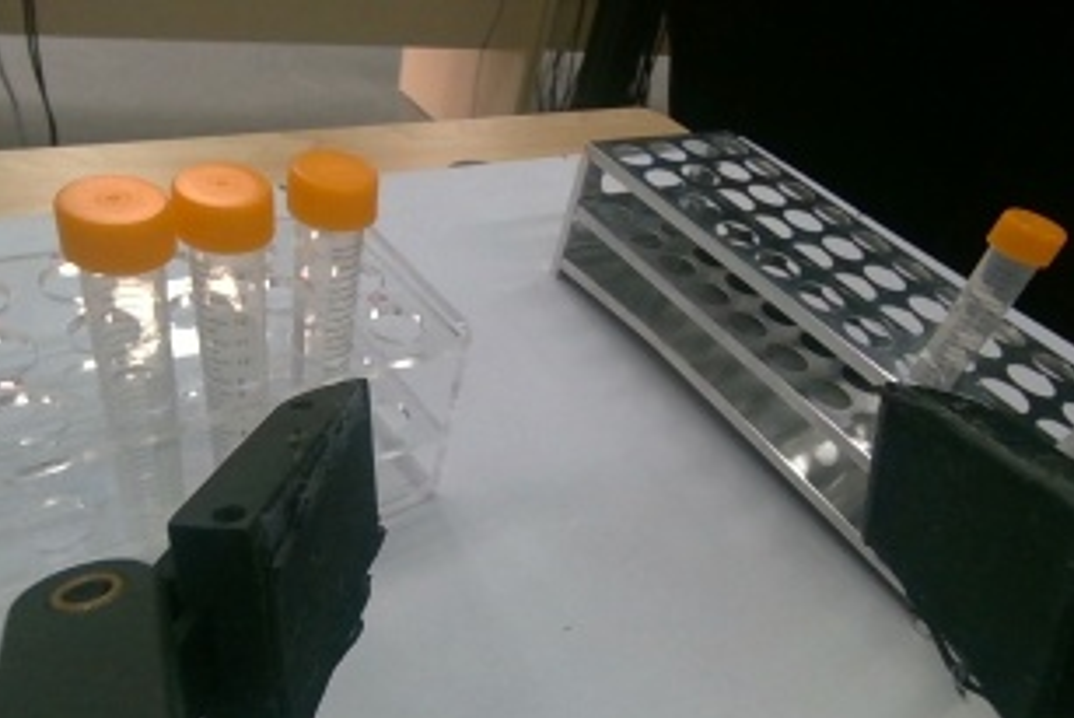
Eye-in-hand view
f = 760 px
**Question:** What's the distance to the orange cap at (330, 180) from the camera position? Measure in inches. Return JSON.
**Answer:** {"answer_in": 6.9}

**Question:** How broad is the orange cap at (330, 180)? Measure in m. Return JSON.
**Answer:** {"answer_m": 0.020}

